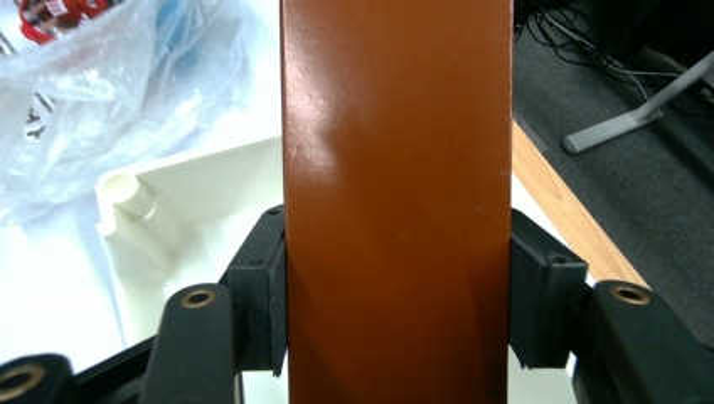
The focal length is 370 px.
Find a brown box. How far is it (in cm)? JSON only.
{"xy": [398, 194], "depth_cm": 7.9}
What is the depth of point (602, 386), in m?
0.06
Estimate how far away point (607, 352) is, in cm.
5.6
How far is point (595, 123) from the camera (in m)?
1.40
